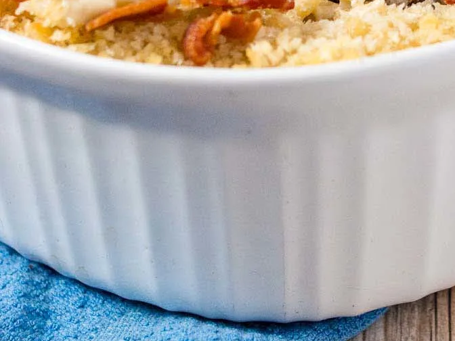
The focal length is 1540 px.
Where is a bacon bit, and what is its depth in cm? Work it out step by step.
Position in the image: (237, 1)
Opposite edges: (176, 1), (294, 2)
Span in pixels = √((294 - 176)² + (2 - 1)²) = 118 px
True span ≈ 4.0 cm
Distance from the camera = focal length × true span / span in pixels = 1540 × 4.0 / 118 = 52.2 cm
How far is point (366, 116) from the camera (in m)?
0.504
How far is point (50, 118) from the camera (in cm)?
52.0
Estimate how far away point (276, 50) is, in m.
0.516
